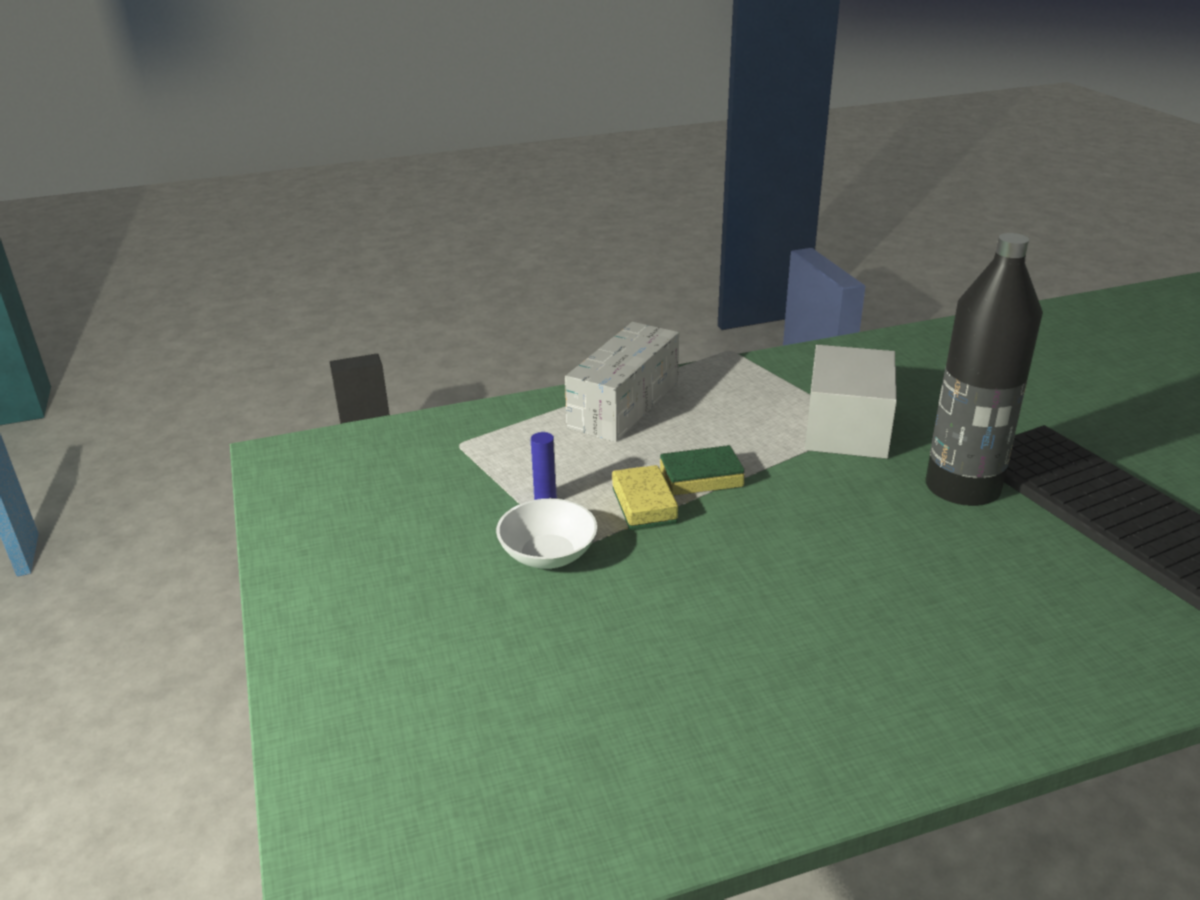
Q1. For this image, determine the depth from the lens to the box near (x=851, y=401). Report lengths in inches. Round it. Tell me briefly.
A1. That's 50 inches.

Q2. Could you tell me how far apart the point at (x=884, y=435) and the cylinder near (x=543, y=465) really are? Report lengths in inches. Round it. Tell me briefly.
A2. ~17 inches

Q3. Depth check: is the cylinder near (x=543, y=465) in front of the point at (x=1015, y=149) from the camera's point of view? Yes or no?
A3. Yes.

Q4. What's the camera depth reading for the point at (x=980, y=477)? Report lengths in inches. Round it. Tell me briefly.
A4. It's about 47 inches away.

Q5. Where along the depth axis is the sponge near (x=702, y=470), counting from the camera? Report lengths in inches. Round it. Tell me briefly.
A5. I'd estimate 49 inches.

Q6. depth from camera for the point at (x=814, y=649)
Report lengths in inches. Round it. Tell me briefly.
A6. About 40 inches from the camera.

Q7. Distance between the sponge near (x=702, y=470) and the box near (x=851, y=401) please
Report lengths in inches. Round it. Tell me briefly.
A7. I'd say 8 inches.

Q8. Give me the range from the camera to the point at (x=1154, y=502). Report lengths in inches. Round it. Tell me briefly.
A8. Roughly 47 inches.

